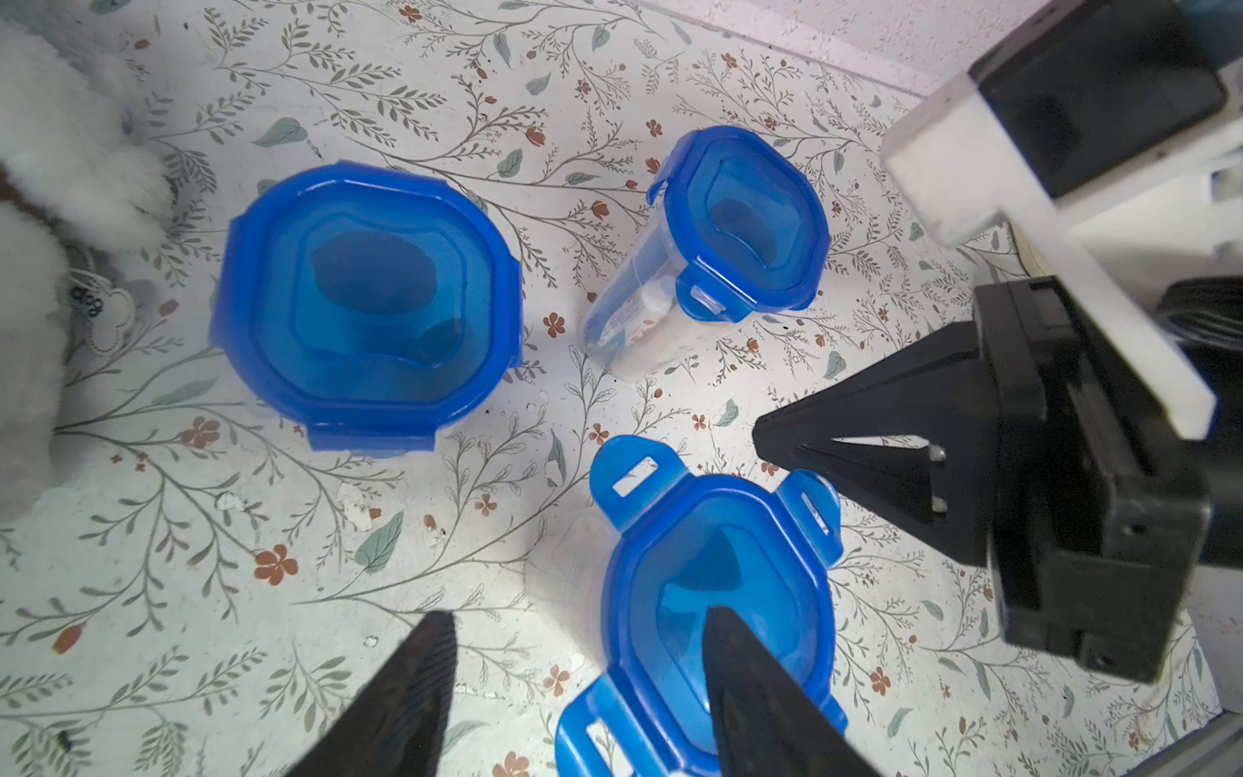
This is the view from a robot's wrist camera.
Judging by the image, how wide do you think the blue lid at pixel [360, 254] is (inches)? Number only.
3.3
